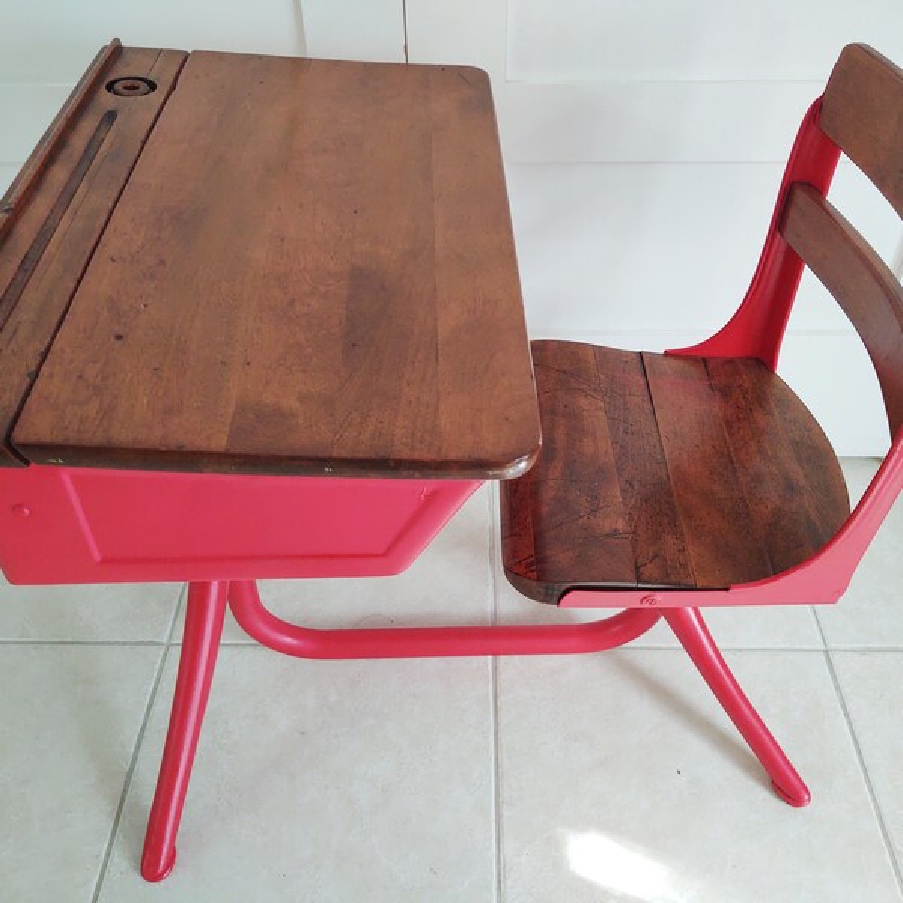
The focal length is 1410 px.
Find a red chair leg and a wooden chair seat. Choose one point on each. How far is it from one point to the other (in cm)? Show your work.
Red chair leg: at (184, 724), depth ≈ 139.9 cm
Wooden chair seat: at (667, 474), depth ≈ 134.1 cm
Offset in the image plane ≈ 53.1 cm
Depth offset = 139.9 - 134.1 = 5.8 cm
Total distance = sqrt(offset in the image plane^2 + depth offset^2) = sqrt(53.1^2 + 5.8^2) = 53.4 cm
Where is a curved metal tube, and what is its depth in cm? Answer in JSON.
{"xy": [431, 635], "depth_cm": 153.6}
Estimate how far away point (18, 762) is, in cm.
148.5
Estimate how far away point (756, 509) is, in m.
1.313
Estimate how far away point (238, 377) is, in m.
1.089
